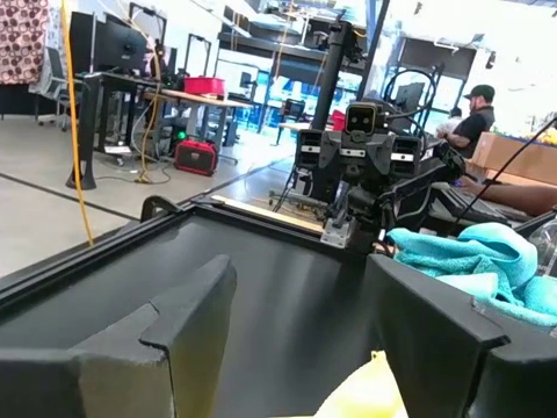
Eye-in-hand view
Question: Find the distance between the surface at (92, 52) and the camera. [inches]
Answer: Somewhere near 142.7 inches.

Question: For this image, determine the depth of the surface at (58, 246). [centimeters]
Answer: I'd estimate 223.4 centimeters.

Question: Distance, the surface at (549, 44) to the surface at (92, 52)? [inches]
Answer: My estimate is 206.3 inches.

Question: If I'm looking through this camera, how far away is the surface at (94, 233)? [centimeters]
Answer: About 250.7 centimeters.

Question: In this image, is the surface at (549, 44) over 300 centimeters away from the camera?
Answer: Yes.

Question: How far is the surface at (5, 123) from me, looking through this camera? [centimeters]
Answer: That's 496.2 centimeters.

